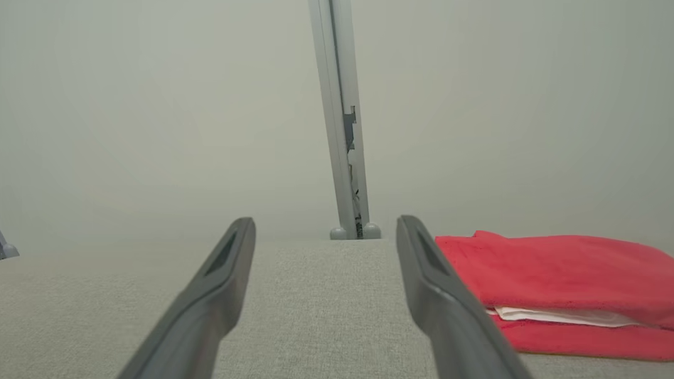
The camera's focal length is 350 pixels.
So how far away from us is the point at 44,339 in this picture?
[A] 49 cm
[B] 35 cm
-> [B] 35 cm
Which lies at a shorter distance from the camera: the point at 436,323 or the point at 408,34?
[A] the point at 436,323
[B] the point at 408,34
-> [A] the point at 436,323
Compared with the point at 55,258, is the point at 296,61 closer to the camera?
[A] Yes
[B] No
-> [B] No
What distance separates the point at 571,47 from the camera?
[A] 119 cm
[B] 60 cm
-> [B] 60 cm
